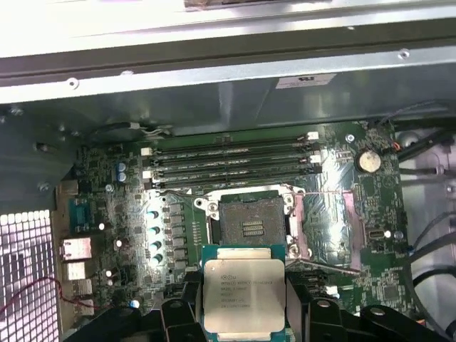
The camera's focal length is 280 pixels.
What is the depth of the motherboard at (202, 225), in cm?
25.4
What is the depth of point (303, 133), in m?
0.258
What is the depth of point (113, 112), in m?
0.183
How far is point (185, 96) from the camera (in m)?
0.161
